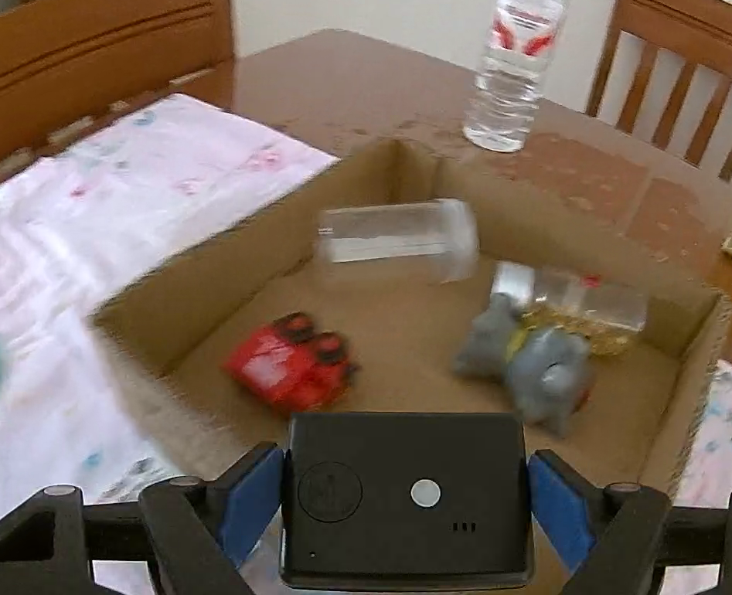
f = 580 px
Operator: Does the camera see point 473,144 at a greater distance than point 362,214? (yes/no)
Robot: Yes
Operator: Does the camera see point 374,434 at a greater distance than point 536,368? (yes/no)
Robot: No
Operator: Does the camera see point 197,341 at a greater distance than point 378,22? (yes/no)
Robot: No
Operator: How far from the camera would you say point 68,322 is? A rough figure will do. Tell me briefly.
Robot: About 13 inches.
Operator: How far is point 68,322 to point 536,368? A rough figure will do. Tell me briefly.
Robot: It's about 11 inches.
